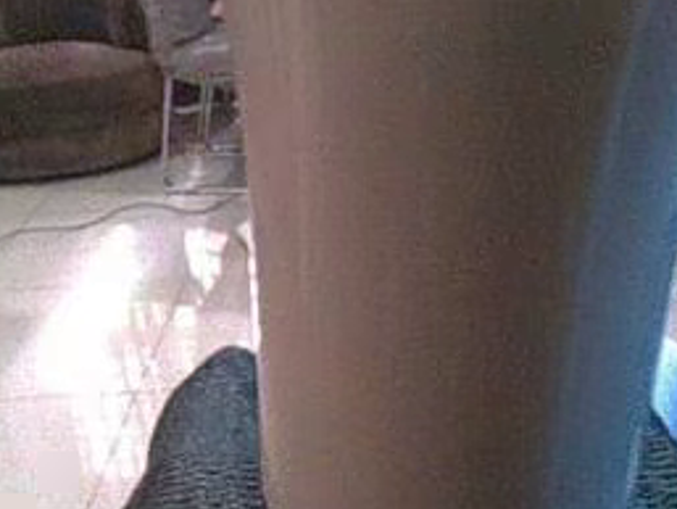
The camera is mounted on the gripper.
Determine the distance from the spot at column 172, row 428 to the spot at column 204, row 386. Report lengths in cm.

Approx. 0.5 cm

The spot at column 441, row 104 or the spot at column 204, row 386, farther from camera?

The spot at column 204, row 386

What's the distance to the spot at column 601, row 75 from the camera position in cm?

Approx. 5.4 cm

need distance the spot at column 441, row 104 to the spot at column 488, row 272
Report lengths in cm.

Approx. 1.0 cm

